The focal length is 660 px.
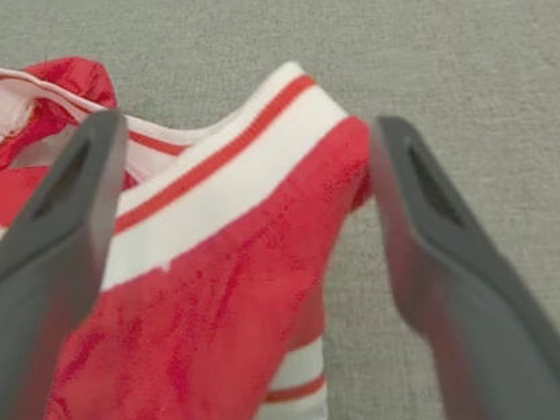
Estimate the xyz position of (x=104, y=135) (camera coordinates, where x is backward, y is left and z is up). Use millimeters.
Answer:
(-98, 27, 11)

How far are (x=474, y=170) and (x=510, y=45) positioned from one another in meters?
0.08

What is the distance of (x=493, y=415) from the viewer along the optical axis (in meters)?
0.07

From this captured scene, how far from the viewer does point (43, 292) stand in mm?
78

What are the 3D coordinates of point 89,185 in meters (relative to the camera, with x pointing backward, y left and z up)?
(-0.091, 0.026, 0.004)

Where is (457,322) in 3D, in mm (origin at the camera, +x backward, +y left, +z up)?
(-80, -20, -13)

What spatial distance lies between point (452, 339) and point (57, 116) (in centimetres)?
19.8

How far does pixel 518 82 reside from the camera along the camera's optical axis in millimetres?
273

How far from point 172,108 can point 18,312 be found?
0.703 ft

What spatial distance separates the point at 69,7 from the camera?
354mm

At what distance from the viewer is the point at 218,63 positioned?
299 mm

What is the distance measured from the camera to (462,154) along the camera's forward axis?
252 mm

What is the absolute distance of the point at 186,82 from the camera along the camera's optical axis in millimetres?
292

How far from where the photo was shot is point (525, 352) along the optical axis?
0.07 meters

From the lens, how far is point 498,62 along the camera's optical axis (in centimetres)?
28.2
